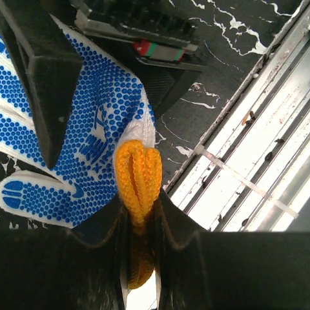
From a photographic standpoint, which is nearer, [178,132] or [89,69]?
[89,69]

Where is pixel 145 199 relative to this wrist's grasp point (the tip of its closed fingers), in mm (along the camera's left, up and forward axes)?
(-4, 2, -46)

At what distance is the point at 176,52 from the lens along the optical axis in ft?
0.465

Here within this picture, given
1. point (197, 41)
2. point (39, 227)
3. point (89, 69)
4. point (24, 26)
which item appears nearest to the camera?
point (24, 26)

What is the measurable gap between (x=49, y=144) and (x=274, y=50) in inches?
7.64

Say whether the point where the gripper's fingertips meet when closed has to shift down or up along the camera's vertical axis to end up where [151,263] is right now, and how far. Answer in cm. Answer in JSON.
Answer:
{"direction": "down", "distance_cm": 2.9}

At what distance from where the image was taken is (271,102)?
0.694 ft

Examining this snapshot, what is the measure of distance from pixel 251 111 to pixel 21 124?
0.185 meters

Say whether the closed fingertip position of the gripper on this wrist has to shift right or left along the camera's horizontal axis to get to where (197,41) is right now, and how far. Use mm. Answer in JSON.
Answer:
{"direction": "right", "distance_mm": 33}

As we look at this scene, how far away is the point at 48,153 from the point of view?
0.143 m

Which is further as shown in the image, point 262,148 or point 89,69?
point 262,148

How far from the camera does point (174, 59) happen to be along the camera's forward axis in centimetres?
14.5

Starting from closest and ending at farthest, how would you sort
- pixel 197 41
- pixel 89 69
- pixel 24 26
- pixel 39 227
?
pixel 24 26, pixel 197 41, pixel 89 69, pixel 39 227

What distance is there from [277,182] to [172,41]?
14.2 cm

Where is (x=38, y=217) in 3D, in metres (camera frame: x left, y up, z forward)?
(0.089, -0.047, 0.187)

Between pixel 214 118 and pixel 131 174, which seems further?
pixel 214 118

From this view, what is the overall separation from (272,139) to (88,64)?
0.509ft

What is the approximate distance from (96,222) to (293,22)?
231 mm

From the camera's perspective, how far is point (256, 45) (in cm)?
21.3

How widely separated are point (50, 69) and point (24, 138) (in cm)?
11.4

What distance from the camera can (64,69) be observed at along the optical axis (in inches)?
4.06

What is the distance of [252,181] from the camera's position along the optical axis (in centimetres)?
20.7

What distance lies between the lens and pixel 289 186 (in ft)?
0.677

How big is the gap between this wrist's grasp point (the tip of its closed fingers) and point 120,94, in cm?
6.4

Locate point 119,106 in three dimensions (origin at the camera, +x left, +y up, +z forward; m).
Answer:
(0.023, 0.032, 0.164)

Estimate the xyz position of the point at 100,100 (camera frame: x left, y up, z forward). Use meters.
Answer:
(0.037, 0.037, 0.172)

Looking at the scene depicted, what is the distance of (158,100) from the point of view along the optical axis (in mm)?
169
